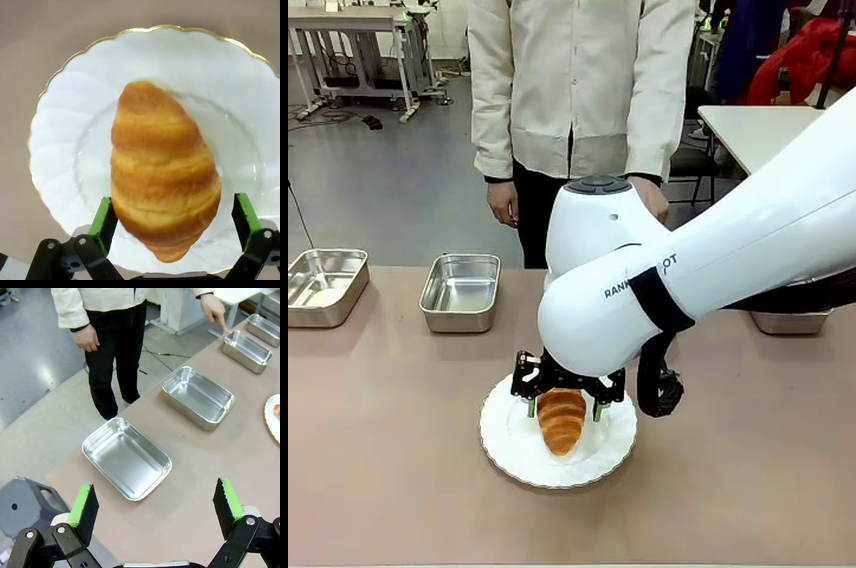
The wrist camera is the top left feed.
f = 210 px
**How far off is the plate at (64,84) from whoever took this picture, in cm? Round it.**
About 12 cm.

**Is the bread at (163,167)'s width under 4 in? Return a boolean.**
True

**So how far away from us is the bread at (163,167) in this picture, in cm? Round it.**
11 cm, roughly.

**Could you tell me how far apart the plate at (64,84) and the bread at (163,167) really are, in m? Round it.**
Best guess: 0.08 m.

